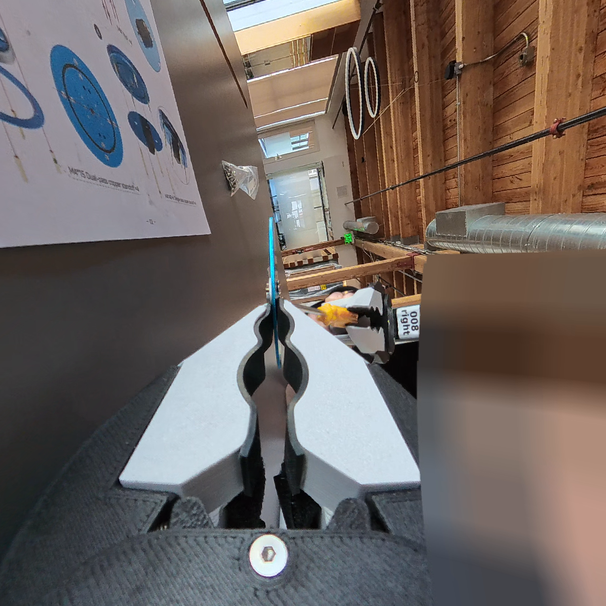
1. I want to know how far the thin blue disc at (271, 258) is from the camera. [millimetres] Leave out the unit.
152
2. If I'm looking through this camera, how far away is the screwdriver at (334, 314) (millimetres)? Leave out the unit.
265
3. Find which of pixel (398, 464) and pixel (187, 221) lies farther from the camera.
pixel (187, 221)
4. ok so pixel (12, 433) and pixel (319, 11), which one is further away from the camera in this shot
pixel (319, 11)
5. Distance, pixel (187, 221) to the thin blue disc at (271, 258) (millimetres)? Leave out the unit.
98
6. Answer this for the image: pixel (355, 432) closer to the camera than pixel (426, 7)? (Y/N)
Y.
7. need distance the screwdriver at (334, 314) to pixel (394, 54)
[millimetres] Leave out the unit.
6656
